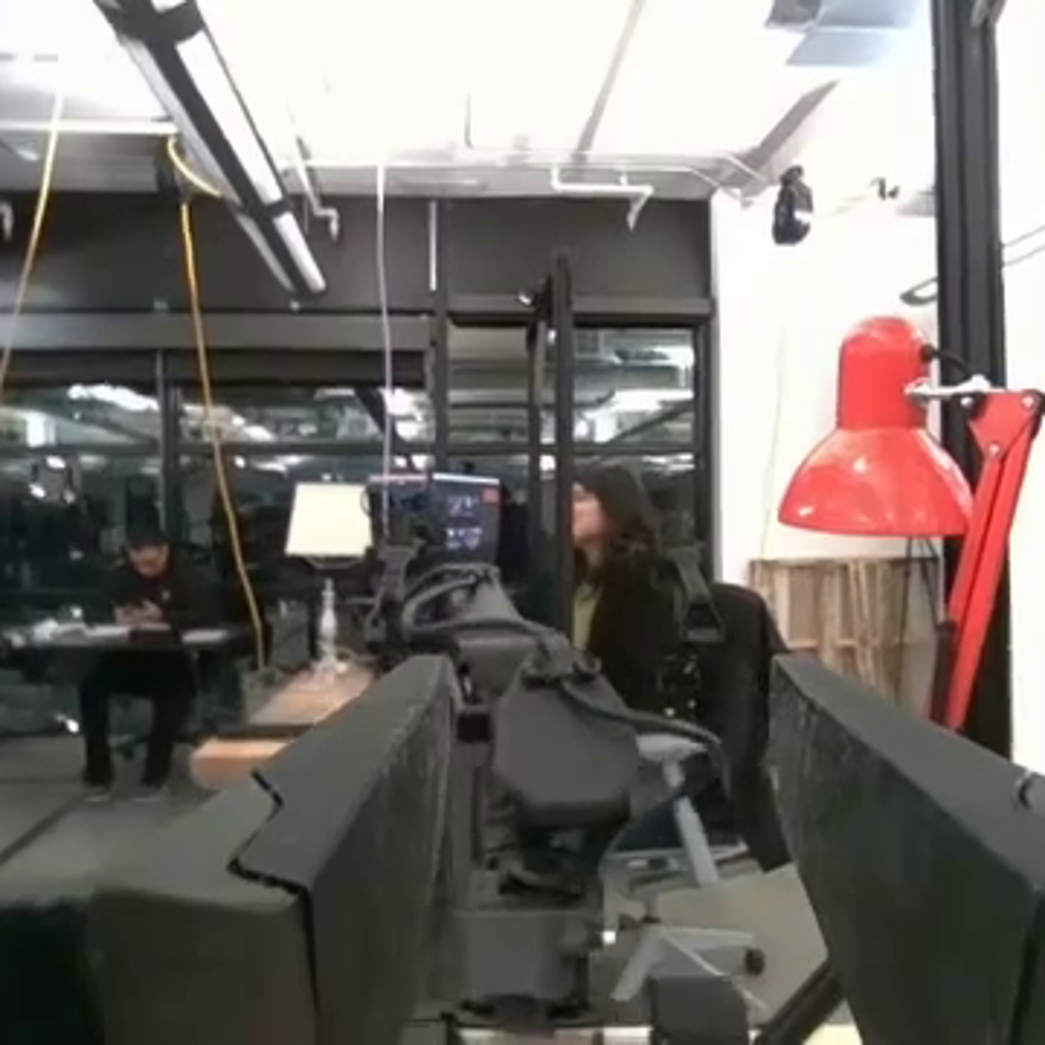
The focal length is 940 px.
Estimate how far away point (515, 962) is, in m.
0.370
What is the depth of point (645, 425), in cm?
528.5
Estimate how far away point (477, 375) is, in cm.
501.1
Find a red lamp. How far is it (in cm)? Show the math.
Pixel: (880, 489)
Opposite edges: (792, 487), (1005, 544)
Apparent size = √((1005 − 792)² + (544 − 487)²) = 220 px
Physical size ≈ 13.1 cm
Depth = focal length × physical size ÷ apparent size = 940 × 13.1 ÷ 220 = 56.0 cm
